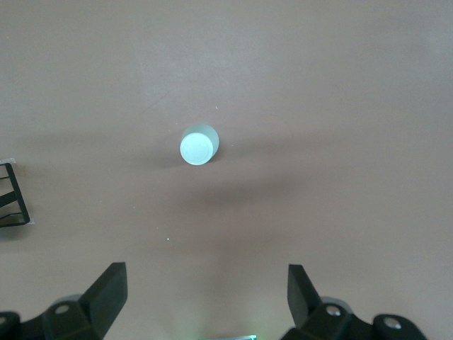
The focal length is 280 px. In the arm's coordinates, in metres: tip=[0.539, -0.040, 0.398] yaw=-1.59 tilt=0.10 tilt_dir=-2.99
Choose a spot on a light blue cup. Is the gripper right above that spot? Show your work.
Light blue cup: pixel (199, 148)
Going straight down, the gripper lands at: (217, 158)
Offset right in the image ≈ -0.030 m
Offset up in the image ≈ 0.031 m
Image right, in the arm's axes = (cos(yaw), sin(yaw)) = (cos(-1.59), sin(-1.59)) = (-0.019, -1.000)
Image up, in the arm's axes = (-sin(yaw), cos(yaw)) = (1.000, -0.019)
Move = offset right × image right + offset up × image up = -0.030 × (-0.019, -1.000) + 0.031 × (1.000, -0.019) = (0.032, 0.029) m
Goal = tip + move = (0.539, -0.040) + (0.032, 0.029) = (0.571, -0.011) m
Distance to move = √(0.032² + 0.029²) = 0.043 m
Lined up (within 0.02 m)? 0.043 ≥ 0.02, so no
